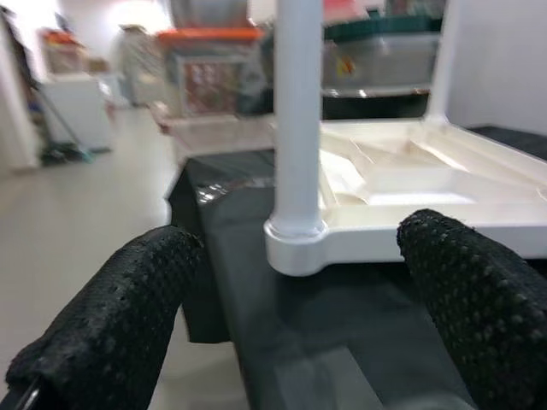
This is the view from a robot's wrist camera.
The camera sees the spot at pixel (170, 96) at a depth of 121cm.
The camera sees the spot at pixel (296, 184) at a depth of 26cm.
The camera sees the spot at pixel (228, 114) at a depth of 123cm.
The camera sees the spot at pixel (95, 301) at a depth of 6cm.
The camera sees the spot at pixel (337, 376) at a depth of 22cm.
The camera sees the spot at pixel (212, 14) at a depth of 116cm.
